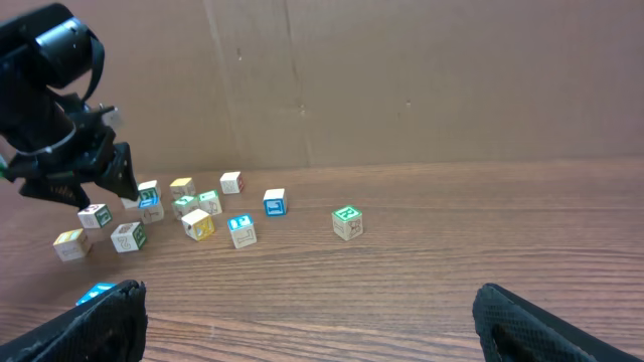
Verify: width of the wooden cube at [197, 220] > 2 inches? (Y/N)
N
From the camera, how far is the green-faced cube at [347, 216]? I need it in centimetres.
That's 41.6 centimetres.
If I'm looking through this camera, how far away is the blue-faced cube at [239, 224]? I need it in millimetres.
I'd estimate 433 millimetres.
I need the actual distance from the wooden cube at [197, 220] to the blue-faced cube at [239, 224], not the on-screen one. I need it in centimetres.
Looks like 6.8 centimetres.
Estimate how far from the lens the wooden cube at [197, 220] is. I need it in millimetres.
About 455 millimetres from the camera.
